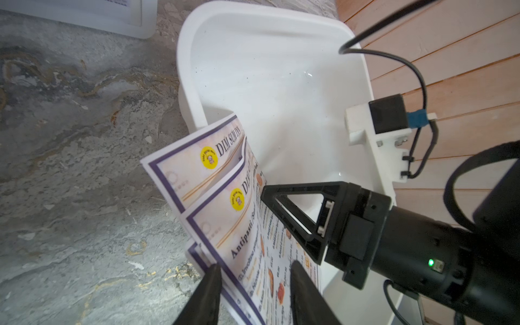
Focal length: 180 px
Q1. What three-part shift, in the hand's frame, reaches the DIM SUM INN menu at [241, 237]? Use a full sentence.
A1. To touch the DIM SUM INN menu at [241, 237], the robot must shift its gripper 0.9 centimeters left, 0.1 centimeters up and 1.9 centimeters forward.

